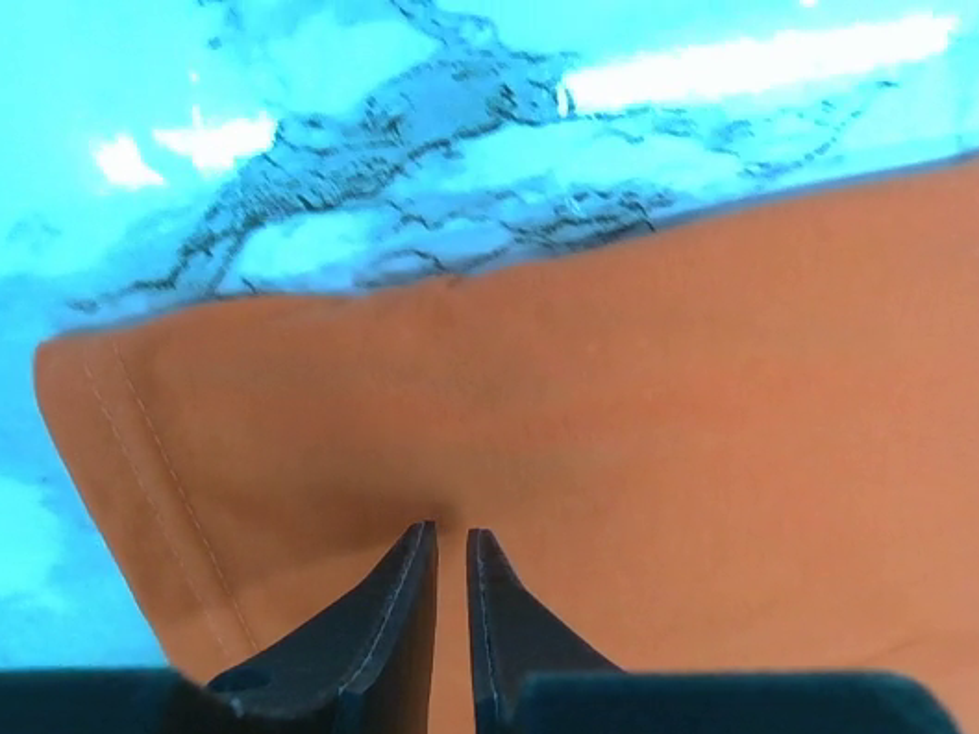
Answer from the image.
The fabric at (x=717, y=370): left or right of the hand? Right.
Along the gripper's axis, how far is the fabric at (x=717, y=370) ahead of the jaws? 0.030 m.
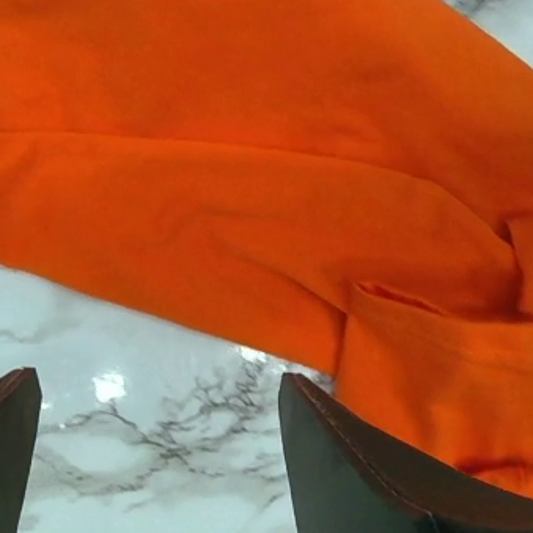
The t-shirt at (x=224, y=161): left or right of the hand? Right.
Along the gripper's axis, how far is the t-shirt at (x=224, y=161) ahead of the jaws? 0.143 m.
